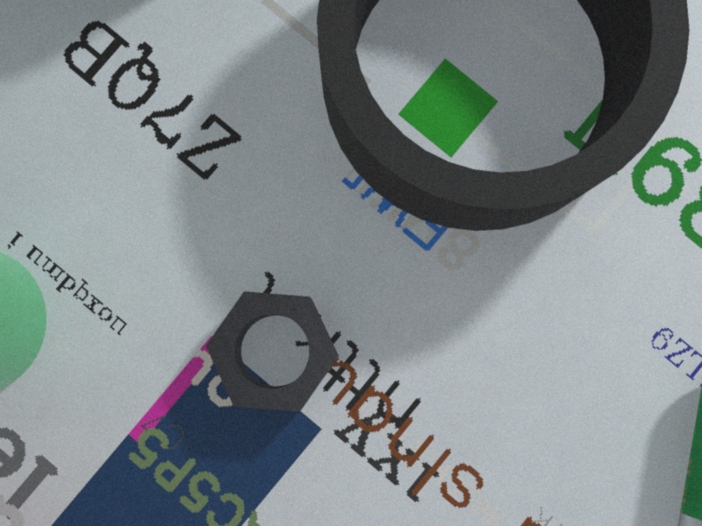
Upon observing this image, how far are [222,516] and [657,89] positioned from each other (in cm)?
16.9

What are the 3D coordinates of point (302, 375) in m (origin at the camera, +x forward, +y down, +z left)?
(0.277, 0.031, 0.014)

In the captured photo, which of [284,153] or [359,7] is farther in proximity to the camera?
[284,153]

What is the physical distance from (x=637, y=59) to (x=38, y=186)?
0.176m

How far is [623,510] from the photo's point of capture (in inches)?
11.43

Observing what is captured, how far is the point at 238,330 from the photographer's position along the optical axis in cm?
27.8

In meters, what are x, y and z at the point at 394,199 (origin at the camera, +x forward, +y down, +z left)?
(0.287, -0.018, -0.013)

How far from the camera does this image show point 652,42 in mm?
253

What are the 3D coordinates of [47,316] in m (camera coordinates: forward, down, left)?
(0.295, 0.016, 0.090)

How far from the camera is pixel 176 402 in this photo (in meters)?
0.293

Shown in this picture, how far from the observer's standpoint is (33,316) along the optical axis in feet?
0.928

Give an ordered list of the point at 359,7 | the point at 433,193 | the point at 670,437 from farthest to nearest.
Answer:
the point at 670,437 > the point at 359,7 > the point at 433,193

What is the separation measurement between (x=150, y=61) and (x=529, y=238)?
0.126 metres

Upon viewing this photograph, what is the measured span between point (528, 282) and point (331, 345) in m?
0.064

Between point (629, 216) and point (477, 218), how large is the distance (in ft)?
0.183

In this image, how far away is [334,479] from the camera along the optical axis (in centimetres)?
29.1

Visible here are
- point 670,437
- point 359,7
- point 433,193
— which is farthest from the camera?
point 670,437

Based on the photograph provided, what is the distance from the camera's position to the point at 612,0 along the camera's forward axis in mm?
280

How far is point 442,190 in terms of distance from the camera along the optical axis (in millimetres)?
250

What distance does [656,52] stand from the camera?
25.2cm

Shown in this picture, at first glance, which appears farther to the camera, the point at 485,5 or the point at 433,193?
the point at 485,5

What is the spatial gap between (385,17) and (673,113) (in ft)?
0.300
